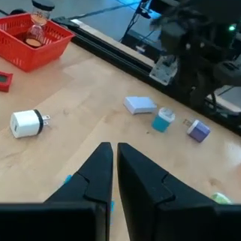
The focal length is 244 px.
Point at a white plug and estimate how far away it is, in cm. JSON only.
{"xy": [28, 123], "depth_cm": 30.8}
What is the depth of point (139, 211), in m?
0.07
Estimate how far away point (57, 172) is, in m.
0.30
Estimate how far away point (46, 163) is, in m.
0.30
